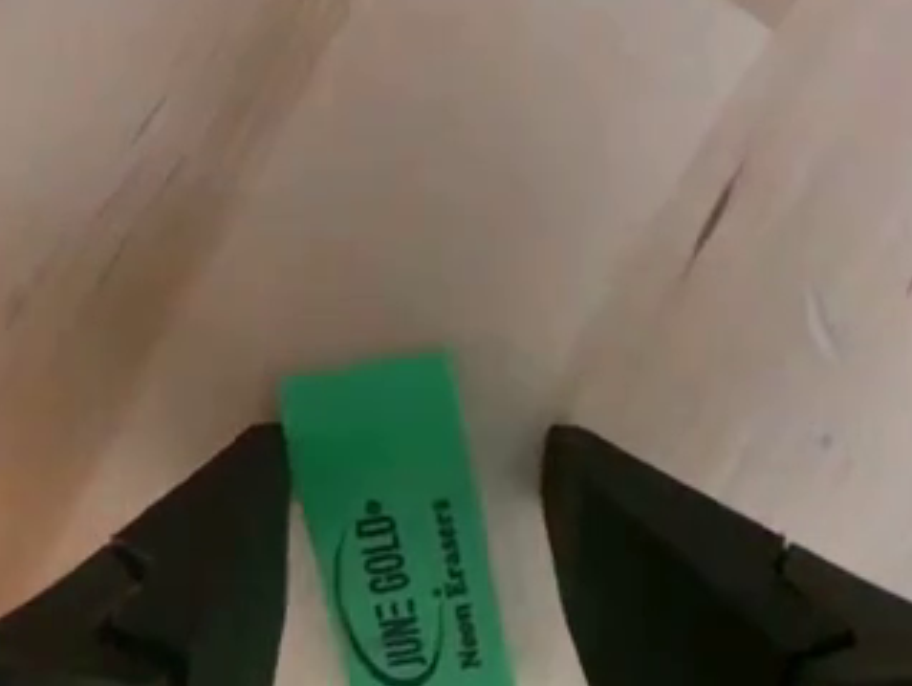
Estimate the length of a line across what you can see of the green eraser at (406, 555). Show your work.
True size ≈ 1.8 cm
Edge pixels: (320, 572), (486, 540)
Size in pixels = √((486 - 320)² + (572 - 540)²) = 169 px
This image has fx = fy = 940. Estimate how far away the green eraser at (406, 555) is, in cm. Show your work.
Distance from the camera = focal length × true size / size in pixels = 940 × 1.8 / 169 = 10.0 cm
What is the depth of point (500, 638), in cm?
10.2
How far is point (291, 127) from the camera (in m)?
0.09
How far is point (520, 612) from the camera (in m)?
0.10
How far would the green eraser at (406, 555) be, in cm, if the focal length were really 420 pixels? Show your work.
Distance from the camera = focal length × true size / size in pixels = 420 × 1.8 / 169 = 4.5 cm
